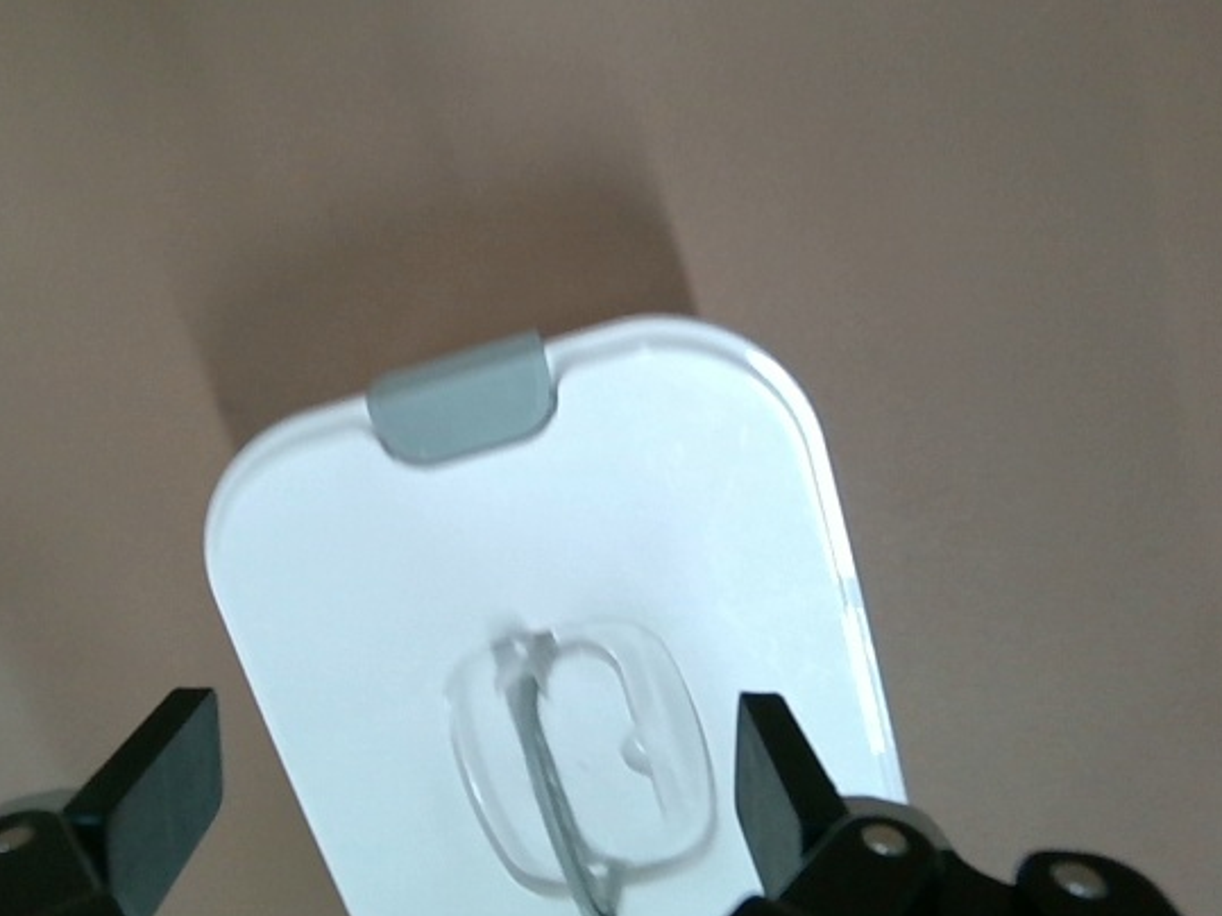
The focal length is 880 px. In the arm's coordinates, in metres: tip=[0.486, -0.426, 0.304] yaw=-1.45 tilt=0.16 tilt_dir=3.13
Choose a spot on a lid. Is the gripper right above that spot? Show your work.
Lid: at (508, 577)
Going straight down, the gripper lands at: (513, 473)
Gap right in the image ≈ -0.003 m
Gap up in the image ≈ -0.041 m
Image right, in the arm's axes = (cos(yaw), sin(yaw)) = (cos(-1.45), sin(-1.45)) = (0.121, -0.993)
Image up, in the arm's axes = (-sin(yaw), cos(yaw)) = (0.993, 0.121)
Move = gap right × image right + gap up × image up = -0.003 × (0.121, -0.993) + (-0.041) × (0.993, 0.121) = (-0.041, -0.002) m
Target = tip + move = (0.486, -0.426) + (-0.041, -0.002) = (0.445, -0.428) m
Distance to move = √((-0.041)² + (-0.002)²) = 0.041 m
Lined up (within 0.02 m)? 0.041 ≥ 0.02, so no
